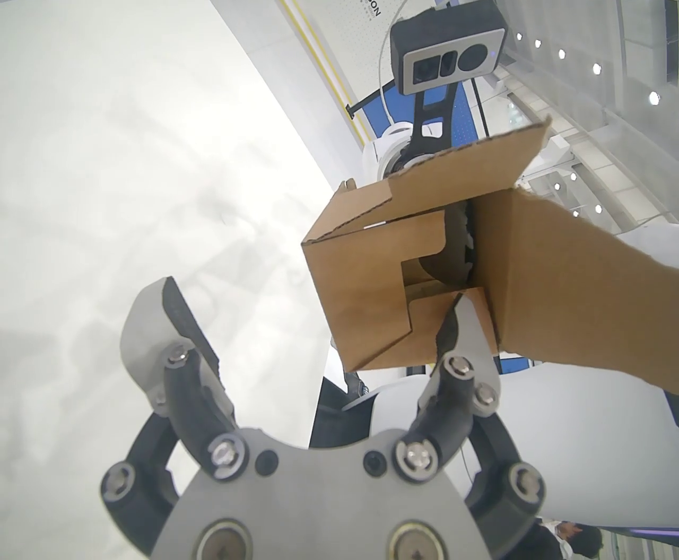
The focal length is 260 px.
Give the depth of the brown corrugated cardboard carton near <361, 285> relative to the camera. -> 11.2 centimeters
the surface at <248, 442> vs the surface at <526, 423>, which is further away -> the surface at <526, 423>
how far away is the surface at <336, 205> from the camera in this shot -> 11.9 centimeters
